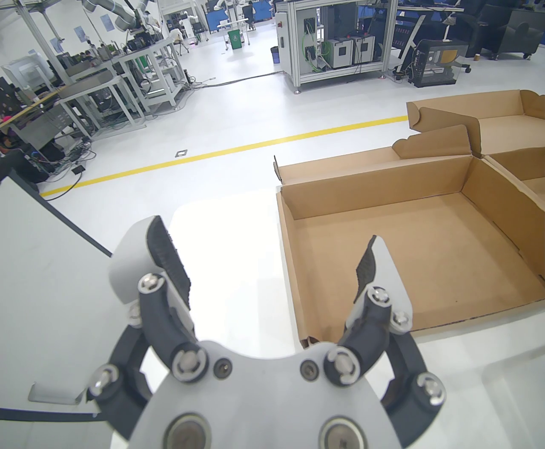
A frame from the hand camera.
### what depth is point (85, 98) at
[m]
It's about 2.932 meters away.

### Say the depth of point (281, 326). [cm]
It's roughly 26.0 centimeters from the lens.

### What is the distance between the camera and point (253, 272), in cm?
I'd estimate 31.7 centimeters.

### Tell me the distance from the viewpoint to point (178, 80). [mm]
Somewhere near 3463 millimeters.

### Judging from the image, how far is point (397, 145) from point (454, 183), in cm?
It's about 22.6 centimeters.

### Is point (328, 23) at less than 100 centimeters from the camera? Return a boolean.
False

